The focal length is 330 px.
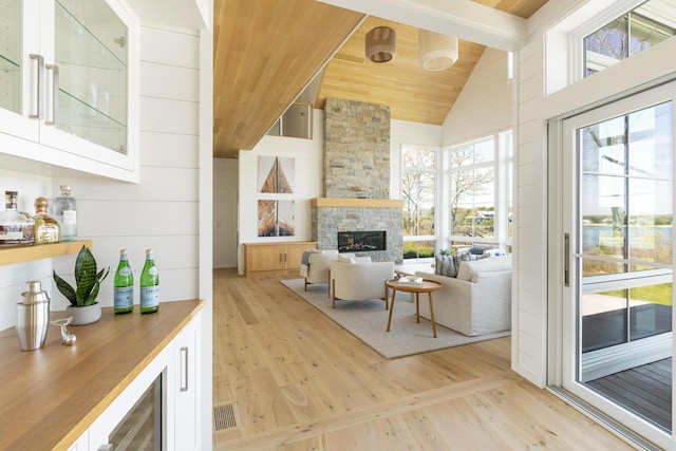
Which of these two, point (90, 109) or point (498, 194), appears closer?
point (90, 109)

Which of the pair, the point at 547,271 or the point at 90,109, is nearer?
the point at 90,109

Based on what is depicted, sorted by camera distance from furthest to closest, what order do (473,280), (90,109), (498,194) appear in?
(498,194) → (473,280) → (90,109)

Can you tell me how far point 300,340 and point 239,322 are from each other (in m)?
1.02

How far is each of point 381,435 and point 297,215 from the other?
646 centimetres

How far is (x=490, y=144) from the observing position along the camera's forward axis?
7918 mm

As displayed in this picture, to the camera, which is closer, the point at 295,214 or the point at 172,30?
the point at 172,30

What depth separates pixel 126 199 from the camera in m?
1.53

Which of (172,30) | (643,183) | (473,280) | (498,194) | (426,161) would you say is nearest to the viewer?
(172,30)

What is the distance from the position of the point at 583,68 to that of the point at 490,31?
2.42ft

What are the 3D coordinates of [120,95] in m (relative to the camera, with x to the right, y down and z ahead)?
(-0.92, -0.55, 1.39)

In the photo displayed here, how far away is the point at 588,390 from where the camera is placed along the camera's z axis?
223 cm

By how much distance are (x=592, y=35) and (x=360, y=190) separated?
6.14 meters

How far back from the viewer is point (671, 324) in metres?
1.81

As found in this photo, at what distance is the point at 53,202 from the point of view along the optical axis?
1.42m

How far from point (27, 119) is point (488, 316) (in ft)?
12.7

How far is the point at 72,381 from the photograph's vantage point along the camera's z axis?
826 millimetres

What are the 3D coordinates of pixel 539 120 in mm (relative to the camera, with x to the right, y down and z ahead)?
(1496, -778, 2436)

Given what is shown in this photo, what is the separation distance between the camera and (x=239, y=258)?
765cm

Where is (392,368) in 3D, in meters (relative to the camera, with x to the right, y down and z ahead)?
(0.46, 1.22, 2.79)

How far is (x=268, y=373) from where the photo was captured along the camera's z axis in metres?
2.70

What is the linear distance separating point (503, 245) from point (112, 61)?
25.4 feet

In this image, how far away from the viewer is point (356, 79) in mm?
7906
